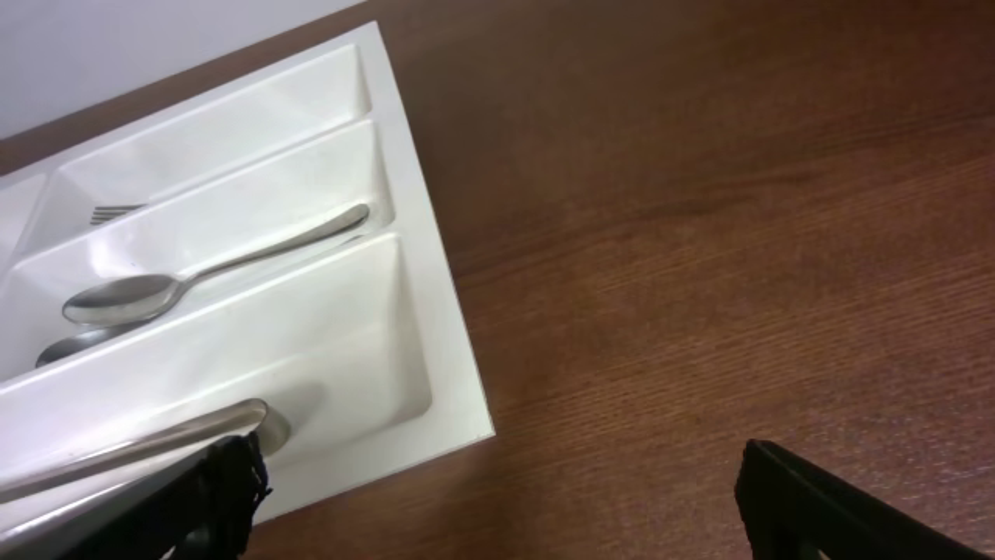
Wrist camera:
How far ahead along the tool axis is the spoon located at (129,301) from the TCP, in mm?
200 mm.

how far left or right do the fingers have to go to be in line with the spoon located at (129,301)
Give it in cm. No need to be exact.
22 cm left, more or less.

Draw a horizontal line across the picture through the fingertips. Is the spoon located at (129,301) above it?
Yes.

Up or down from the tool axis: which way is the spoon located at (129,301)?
The gripper should go down.

